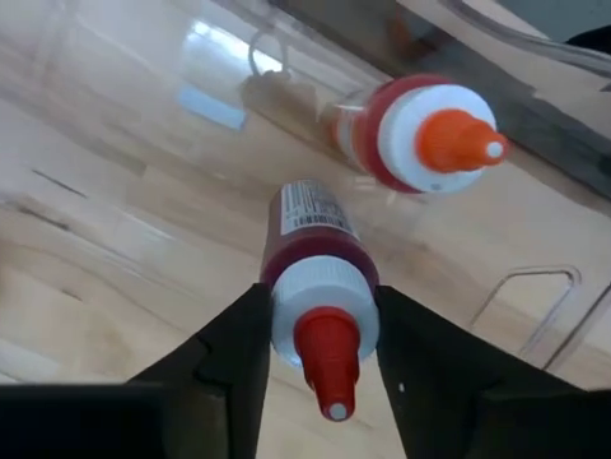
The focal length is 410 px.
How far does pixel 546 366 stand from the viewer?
244 millimetres

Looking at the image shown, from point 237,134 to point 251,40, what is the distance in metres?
0.043

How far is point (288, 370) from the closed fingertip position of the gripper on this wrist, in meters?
0.143

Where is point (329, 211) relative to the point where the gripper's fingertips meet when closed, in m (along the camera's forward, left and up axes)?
(0.029, -0.003, 0.025)

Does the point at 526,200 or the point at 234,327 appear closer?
the point at 234,327

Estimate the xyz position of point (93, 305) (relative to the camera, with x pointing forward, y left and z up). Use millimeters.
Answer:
(222, 117, -42)

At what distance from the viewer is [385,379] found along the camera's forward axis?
0.096 meters

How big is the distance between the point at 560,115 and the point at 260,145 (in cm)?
14.4

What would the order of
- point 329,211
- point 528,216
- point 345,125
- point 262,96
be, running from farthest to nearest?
point 528,216, point 262,96, point 345,125, point 329,211

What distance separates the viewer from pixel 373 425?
9.88 inches

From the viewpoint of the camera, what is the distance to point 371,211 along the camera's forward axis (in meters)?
0.213

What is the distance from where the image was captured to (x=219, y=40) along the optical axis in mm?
188

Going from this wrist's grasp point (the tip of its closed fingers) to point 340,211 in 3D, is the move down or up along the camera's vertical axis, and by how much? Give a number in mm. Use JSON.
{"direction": "up", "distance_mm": 26}

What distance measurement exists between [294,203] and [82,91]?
0.125 m

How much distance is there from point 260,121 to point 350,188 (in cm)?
5.5

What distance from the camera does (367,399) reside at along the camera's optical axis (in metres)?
0.246

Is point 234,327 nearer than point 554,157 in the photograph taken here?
Yes

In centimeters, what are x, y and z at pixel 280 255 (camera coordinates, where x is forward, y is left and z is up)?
(11.2, 0.7, -0.7)

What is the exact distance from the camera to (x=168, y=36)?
18.6 centimetres

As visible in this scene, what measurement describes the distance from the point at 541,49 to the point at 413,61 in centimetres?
5.8

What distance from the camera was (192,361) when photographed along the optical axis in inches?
2.52

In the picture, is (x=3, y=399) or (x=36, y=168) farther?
(x=36, y=168)

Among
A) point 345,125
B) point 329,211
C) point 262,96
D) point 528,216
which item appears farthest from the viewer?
point 528,216

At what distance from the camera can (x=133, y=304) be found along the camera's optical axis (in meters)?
0.223

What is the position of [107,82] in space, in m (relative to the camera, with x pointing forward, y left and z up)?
(0.191, 0.094, 0.070)

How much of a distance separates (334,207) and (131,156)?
114mm

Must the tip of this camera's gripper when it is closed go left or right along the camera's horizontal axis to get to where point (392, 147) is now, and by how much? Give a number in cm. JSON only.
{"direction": "right", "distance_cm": 1.7}
